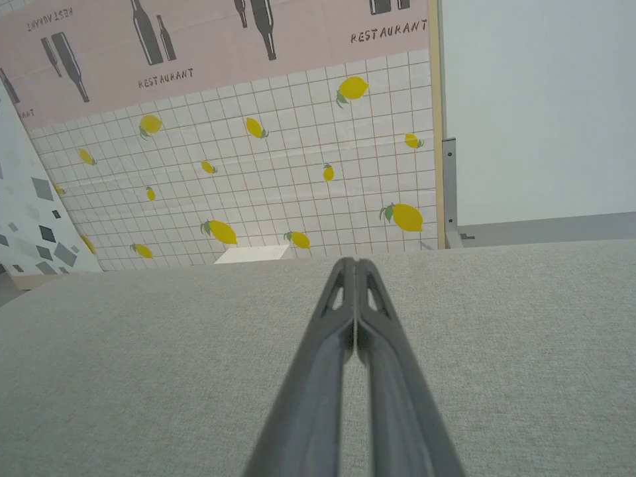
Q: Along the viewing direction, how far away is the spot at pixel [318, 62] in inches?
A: 31.3 in
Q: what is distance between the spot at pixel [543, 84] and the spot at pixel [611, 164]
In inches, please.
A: 12.7 in
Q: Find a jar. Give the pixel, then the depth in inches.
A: jar not visible
